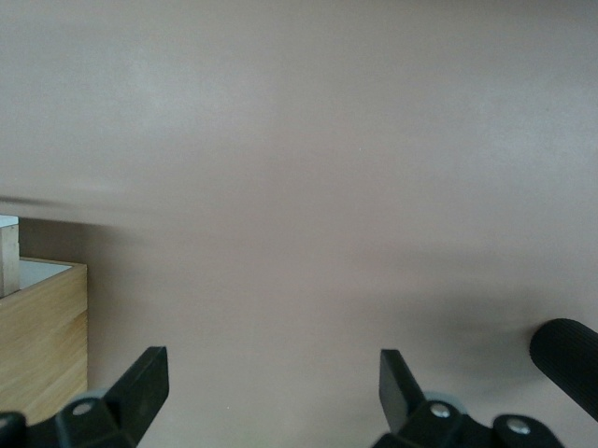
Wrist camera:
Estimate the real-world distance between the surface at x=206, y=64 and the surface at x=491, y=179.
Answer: 43.3 centimeters
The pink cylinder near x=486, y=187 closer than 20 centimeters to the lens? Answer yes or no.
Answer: Can't see any pink cylinder
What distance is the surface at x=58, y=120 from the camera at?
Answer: 51.7 centimeters
